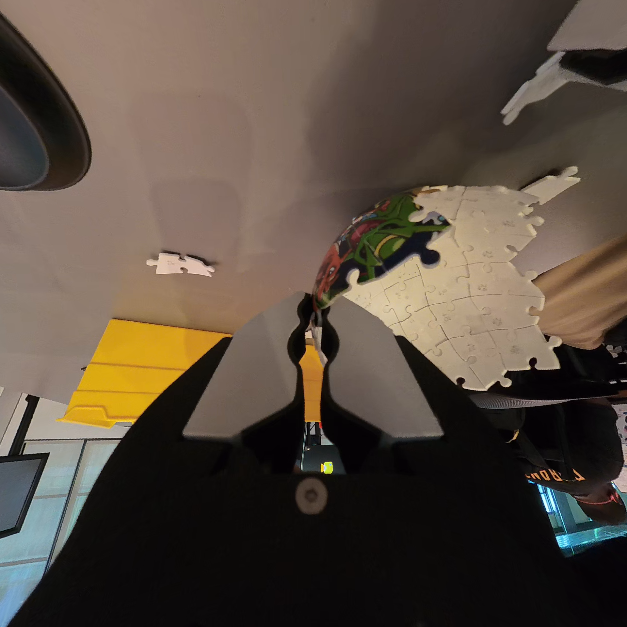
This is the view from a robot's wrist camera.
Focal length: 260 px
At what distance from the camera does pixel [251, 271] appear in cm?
20.7
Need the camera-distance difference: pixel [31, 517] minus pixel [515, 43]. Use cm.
320.6
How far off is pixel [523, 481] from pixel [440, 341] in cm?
14.4
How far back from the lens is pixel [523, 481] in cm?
5.5
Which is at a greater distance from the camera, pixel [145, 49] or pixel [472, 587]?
pixel [145, 49]
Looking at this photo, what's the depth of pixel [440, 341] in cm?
19.0
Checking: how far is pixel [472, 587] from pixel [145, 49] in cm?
16.0
